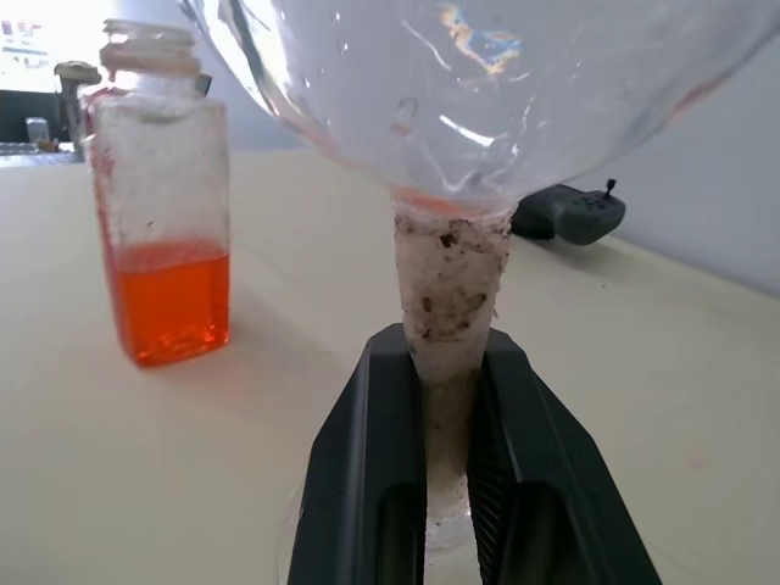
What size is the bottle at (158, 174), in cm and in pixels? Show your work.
Real size ≈ 15.7 cm
Endpoints: (144, 25), (176, 360)
Apparent size = √((176 − 144)² + (360 − 25)²) = 337 px
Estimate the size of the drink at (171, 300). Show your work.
Real size ≈ 5.6 cm
Endpoints: (115, 308), (228, 294)
Apparent size = √((228 − 115)² + (308 − 294)²) = 114 px
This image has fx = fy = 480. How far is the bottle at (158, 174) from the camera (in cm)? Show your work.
Depth = focal length × real size / apparent size = 480 × 15.7 / 337 = 22.4 cm
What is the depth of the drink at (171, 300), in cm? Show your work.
Depth = focal length × real size / apparent size = 480 × 5.6 / 114 = 23.6 cm
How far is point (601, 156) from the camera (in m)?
0.066
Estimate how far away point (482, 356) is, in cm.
7.4
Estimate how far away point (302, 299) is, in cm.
32.6
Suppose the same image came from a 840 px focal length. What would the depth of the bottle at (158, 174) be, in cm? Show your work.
Depth = focal length × real size / apparent size = 840 × 15.7 / 337 = 39.1 cm
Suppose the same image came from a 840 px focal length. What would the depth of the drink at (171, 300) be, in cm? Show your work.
Depth = focal length × real size / apparent size = 840 × 5.6 / 114 = 41.3 cm
